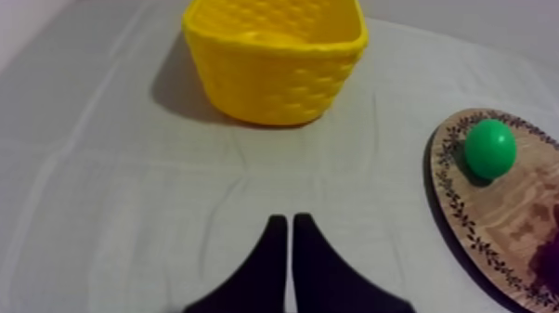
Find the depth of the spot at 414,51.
Roughly 58.3 cm
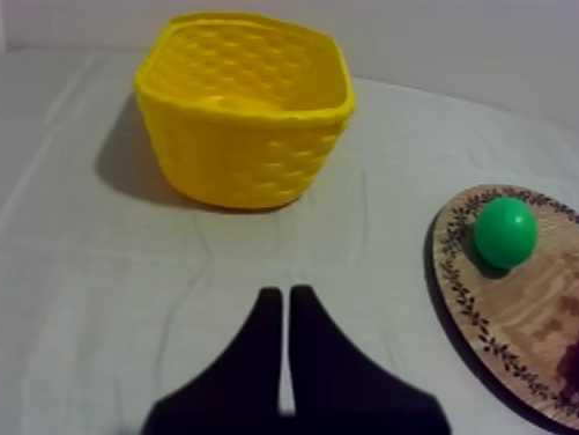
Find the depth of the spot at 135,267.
Roughly 34.3 cm
